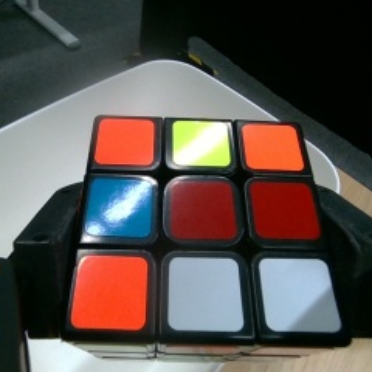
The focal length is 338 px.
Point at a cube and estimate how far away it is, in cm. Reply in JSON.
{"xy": [205, 226], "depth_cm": 8.0}
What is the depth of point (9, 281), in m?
0.06
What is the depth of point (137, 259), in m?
0.08
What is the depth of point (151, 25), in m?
1.48
